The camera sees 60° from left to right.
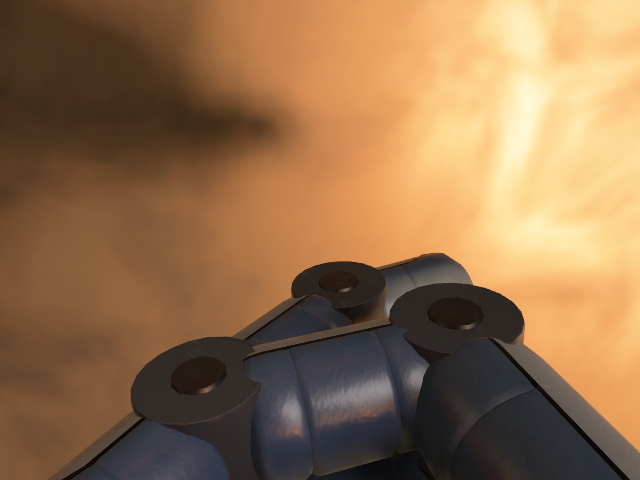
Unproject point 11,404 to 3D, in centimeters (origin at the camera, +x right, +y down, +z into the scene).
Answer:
(-13.5, 7.2, 24.3)

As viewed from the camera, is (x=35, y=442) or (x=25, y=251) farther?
(x=35, y=442)

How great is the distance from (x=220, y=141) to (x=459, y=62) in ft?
0.269

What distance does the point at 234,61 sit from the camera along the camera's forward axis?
0.177m

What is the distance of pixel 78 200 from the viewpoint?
0.656ft

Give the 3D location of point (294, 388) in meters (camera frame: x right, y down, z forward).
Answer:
(-0.003, 0.017, 0.065)

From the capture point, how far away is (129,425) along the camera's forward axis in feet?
0.200

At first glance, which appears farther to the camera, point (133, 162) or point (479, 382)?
point (133, 162)

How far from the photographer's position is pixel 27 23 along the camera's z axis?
0.175 meters

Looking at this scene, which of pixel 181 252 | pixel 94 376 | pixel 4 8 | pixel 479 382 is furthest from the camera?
pixel 94 376

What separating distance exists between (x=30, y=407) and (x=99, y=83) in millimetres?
149

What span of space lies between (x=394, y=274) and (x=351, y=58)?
92mm

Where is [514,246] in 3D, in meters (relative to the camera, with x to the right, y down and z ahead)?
(0.070, 0.002, 0.199)

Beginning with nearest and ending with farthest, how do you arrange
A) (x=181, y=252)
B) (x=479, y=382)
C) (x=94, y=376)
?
(x=479, y=382)
(x=181, y=252)
(x=94, y=376)

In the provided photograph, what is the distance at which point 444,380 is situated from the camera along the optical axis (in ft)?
0.210

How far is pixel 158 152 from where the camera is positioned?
0.191 meters

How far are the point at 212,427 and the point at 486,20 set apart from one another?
0.499 feet

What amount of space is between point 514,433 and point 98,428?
234 mm

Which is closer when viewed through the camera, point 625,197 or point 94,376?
point 625,197

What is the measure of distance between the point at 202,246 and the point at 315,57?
0.079 meters

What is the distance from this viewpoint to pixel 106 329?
0.223 metres

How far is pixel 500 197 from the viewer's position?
19.2 cm

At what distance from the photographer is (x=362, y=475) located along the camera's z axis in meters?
0.079
